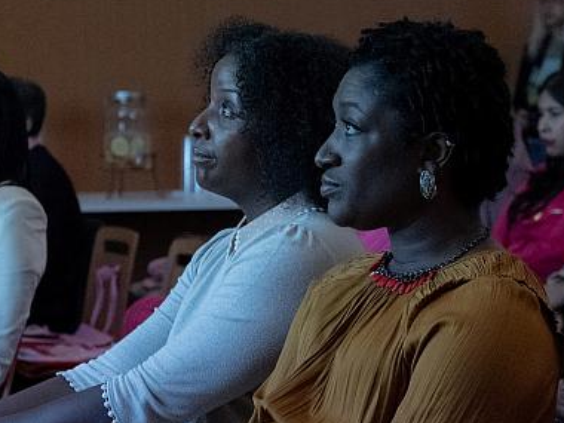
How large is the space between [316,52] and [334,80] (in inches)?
2.2

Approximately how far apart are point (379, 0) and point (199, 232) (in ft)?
4.67

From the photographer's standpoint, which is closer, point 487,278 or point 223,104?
point 487,278

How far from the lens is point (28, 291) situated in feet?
11.5

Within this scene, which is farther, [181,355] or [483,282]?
[181,355]

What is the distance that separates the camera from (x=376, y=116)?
2.23 m

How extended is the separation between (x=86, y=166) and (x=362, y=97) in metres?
5.63

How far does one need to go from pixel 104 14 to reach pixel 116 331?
9.18 ft

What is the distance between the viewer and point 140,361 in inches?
113

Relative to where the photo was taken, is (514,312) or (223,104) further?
(223,104)

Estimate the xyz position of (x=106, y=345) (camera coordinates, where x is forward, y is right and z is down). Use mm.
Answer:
(4332, -445, 339)

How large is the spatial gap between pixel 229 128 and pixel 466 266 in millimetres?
775

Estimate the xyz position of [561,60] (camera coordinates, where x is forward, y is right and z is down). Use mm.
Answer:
(7735, 1271, -688)

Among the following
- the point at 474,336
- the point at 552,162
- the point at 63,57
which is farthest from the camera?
the point at 63,57

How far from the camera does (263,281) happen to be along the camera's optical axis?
2.60 m

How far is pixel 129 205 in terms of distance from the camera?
7270mm

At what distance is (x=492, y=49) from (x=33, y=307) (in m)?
2.47

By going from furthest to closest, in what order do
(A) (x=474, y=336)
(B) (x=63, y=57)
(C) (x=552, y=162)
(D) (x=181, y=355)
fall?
(B) (x=63, y=57) → (C) (x=552, y=162) → (D) (x=181, y=355) → (A) (x=474, y=336)

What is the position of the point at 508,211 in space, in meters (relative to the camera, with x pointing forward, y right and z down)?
(5.84, 0.78, 0.00)

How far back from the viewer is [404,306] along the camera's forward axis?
2.14 meters

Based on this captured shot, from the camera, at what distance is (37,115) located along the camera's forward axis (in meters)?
6.26

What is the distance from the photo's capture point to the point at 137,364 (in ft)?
9.31

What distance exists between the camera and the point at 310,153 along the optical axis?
2.81 m
